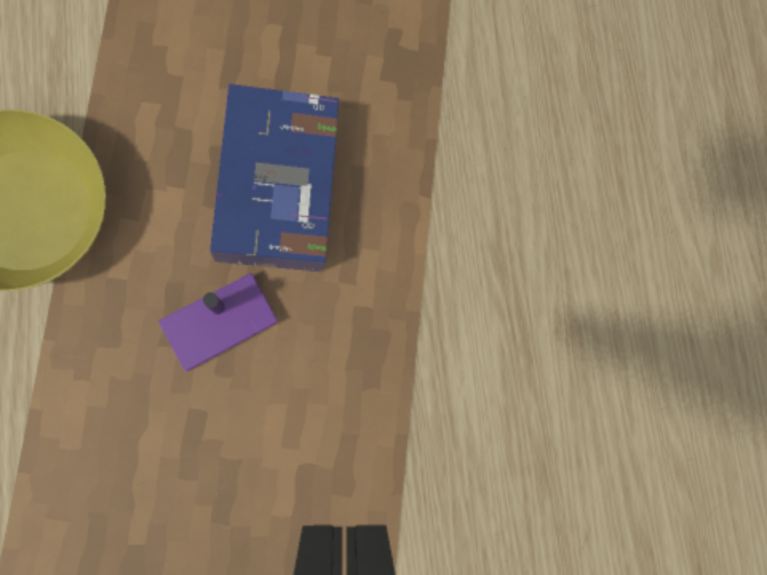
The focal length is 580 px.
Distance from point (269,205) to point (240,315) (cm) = 6.8
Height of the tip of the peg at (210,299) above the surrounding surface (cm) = 4.2
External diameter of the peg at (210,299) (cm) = 0.8
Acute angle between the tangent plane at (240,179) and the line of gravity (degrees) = 90
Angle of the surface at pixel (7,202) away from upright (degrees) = 90
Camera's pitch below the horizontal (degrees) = 77
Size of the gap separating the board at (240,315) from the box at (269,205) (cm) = 0.6
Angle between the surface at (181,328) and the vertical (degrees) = 90
